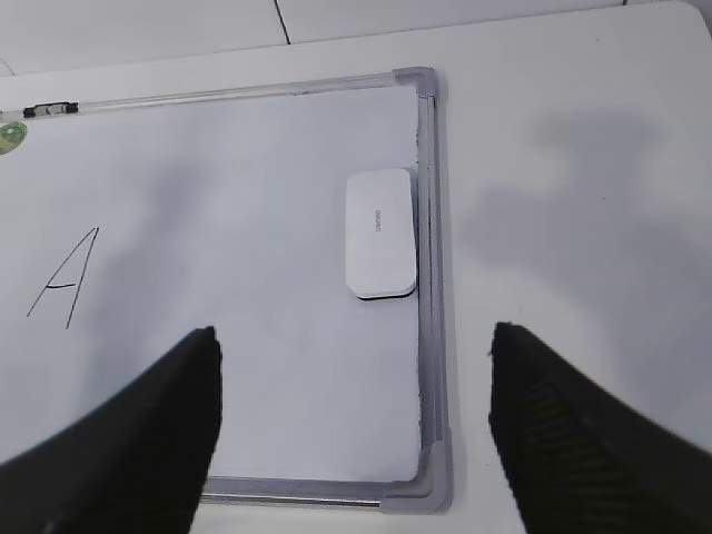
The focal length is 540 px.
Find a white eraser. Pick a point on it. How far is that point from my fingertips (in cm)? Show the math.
Where the fingertips would meet: pixel (353, 360), depth ~ 12.1 cm
White eraser: pixel (382, 269), depth ~ 46.6 cm
Forward = object depth - fingertip depth = 46.6 - 12.1 = 34.5 cm
Right of the fingertips ~ 2.1 cm
Down from the fingertips ~ -0.6 cm
Distance = sqrt(forward**2 + right**2 + down**2) = sqrt(34.5**2 + 2.1**2 + (-0.6)**2) = 34.6 cm
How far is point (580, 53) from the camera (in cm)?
60.5
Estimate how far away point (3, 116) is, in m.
0.72
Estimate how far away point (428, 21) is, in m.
0.67
